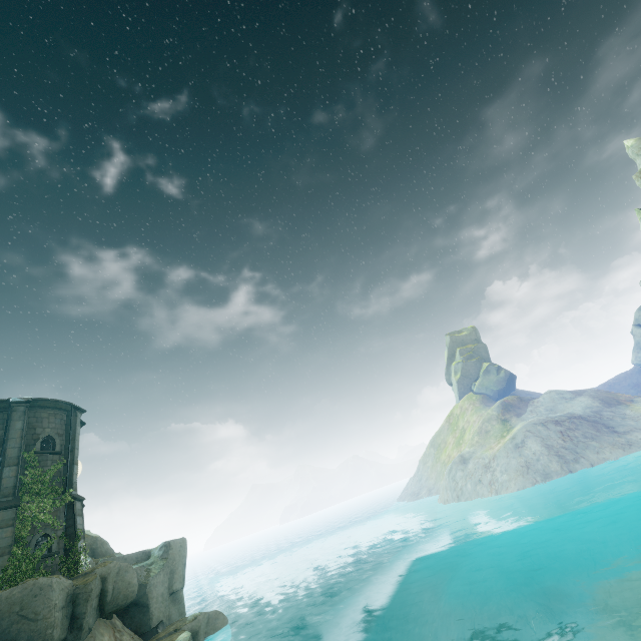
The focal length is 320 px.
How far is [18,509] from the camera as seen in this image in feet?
53.8

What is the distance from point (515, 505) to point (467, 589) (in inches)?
315

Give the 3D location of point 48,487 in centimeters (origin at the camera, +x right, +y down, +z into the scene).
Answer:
(-1521, 932, 1792)

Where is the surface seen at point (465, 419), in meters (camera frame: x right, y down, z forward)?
(24.00, 16.36, 53.16)

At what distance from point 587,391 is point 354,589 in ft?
121

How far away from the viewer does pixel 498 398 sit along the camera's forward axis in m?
53.5

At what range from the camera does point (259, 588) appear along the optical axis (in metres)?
57.9

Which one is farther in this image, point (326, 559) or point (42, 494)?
point (326, 559)

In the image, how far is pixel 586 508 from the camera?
2188 centimetres

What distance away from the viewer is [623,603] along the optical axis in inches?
667

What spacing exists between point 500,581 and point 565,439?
14.3 m

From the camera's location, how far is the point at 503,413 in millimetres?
38500

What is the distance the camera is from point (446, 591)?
77.6ft

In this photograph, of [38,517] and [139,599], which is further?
[139,599]

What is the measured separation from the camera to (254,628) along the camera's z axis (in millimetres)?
42312

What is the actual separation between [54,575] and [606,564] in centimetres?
2963

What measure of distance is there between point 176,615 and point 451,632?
57.3 feet

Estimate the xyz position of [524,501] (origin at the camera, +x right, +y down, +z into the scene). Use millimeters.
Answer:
(16385, 14533, 25766)

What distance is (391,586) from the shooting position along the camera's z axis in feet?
103

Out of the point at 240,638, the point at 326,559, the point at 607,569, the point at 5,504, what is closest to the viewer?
the point at 5,504

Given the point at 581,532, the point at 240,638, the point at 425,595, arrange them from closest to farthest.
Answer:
the point at 581,532 < the point at 425,595 < the point at 240,638

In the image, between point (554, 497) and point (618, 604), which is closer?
point (618, 604)

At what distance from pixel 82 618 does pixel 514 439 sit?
34268 mm
